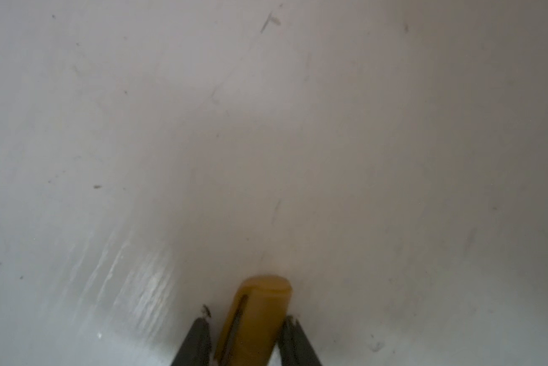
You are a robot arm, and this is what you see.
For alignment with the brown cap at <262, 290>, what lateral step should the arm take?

Estimate: 0.6 cm to the right.

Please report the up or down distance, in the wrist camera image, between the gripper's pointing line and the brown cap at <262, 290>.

I'd say 1.7 cm up.

